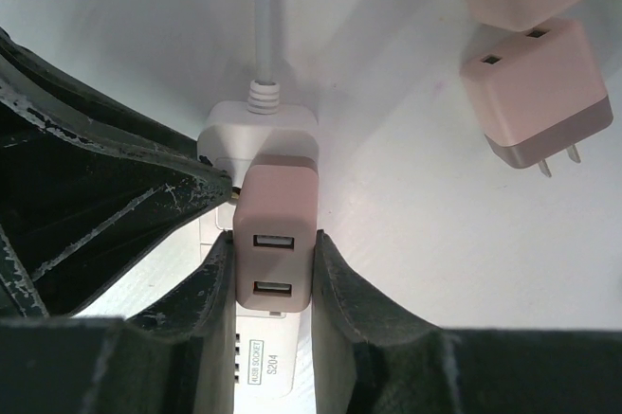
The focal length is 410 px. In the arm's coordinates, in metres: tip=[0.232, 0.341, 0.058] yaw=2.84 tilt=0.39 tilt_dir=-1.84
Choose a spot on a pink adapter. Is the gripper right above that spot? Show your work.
Pink adapter: at (534, 83)
Going straight down, the gripper lands at: (277, 238)
Offset right in the image ≈ 0.094 m
Offset up in the image ≈ 0.050 m
Image right, in the arm's axes = (cos(yaw), sin(yaw)) = (cos(2.84), sin(2.84)) = (-0.955, 0.297)
Image up, in the arm's axes = (-sin(yaw), cos(yaw)) = (-0.297, -0.955)
Move = offset right × image right + offset up × image up = 0.094 × (-0.955, 0.297) + 0.050 × (-0.297, -0.955) = (-0.105, -0.020) m
New position = tip + move = (0.232, 0.341) + (-0.105, -0.020) = (0.127, 0.321) m
Distance to move = √((-0.105)² + (-0.020)²) = 0.107 m
Lined up (within 0.02 m)? 0.107 ≥ 0.02, so no
